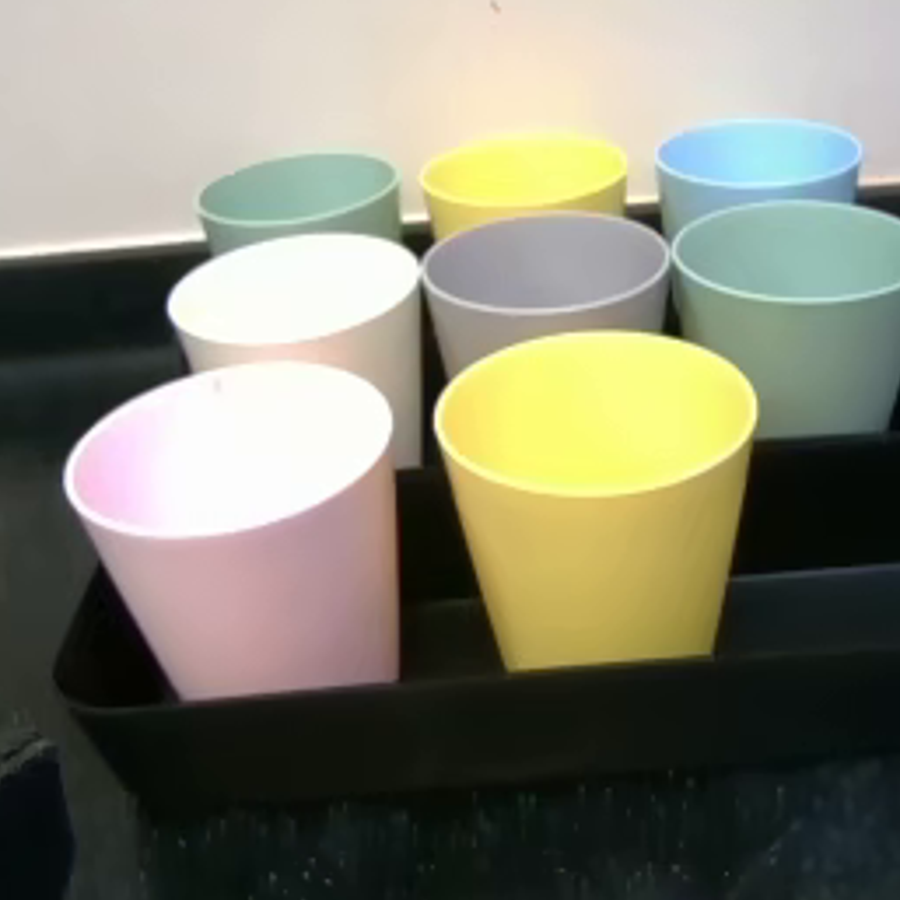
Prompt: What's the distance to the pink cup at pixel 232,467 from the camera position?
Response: Its depth is about 0.300 metres.

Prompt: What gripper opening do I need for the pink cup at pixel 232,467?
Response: Approximately 0.067 metres.

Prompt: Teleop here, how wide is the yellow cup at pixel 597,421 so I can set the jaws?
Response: Around 0.065 metres across.

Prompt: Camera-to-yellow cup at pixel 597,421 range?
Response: Its depth is about 0.312 metres.

